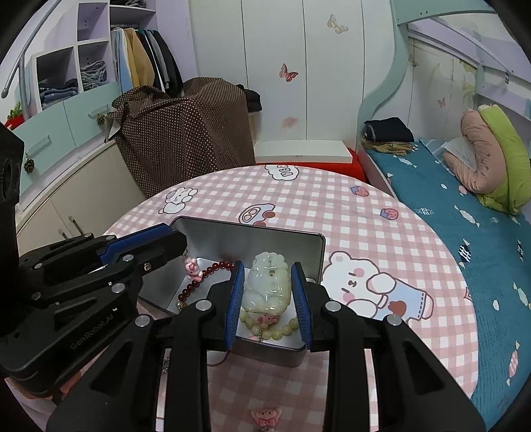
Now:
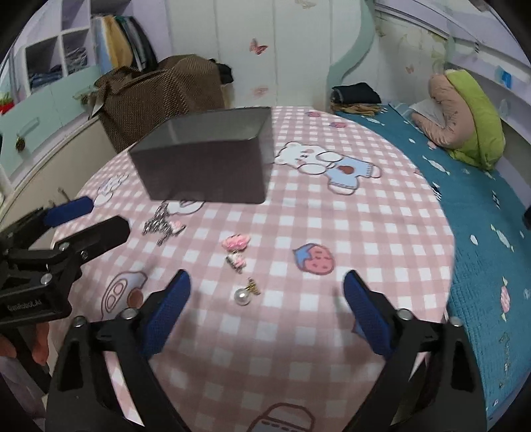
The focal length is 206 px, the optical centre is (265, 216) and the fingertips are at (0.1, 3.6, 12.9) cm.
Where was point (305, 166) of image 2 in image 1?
[353, 304]
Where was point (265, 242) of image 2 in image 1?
[297, 417]
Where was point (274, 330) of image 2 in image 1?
out of view
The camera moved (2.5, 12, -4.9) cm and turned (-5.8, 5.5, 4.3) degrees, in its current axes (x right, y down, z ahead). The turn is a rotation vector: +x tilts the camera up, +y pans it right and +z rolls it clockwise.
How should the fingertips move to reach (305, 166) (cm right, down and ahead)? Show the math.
Match in image 1: (353, 304)
Lens distortion: too large to triangulate
Depth ≈ 23.6 cm
Right of the camera ≈ 4.8 cm
Down from the camera ≈ -5.9 cm
From the fingertips = (right, down, depth) - fingertips = (4.8, -5.9, 23.6) - (0.1, 3.6, 12.9) = (4.7, -9.5, 10.7) cm
Would closing now pinch that exact spot? no
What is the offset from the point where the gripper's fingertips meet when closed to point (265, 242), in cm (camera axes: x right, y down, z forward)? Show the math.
Match in image 1: (297, 417)
Lens distortion: too large to triangulate
Depth ≈ 16.4 cm
Right of the camera = (x - centre x) · depth / focal length = (265 - 265) · 16.4 / 206 = 0.0 cm
Down from the camera = (y - centre y) · depth / focal length = (242 - 216) · 16.4 / 206 = 2.1 cm
From the fingertips = (right, down, depth) - fingertips = (0.0, 2.1, 16.4) - (0.1, 3.6, 12.9) = (-0.1, -1.5, 3.5) cm
Would closing now pinch that exact spot? no
